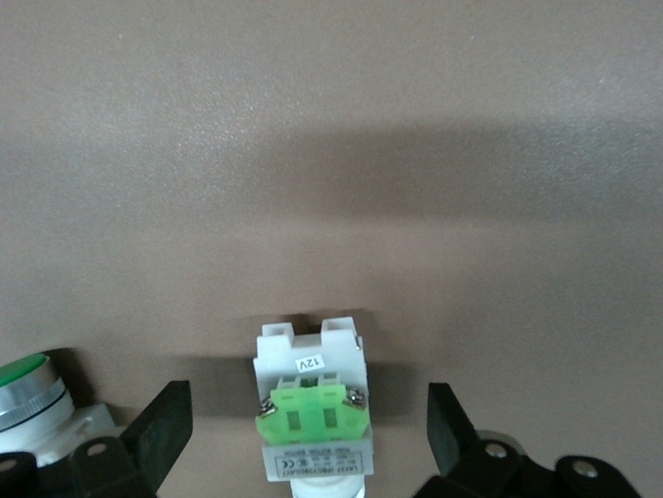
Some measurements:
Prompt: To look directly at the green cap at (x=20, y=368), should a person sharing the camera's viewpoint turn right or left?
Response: left

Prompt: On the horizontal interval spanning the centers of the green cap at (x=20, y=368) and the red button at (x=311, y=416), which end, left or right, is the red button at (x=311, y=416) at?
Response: right

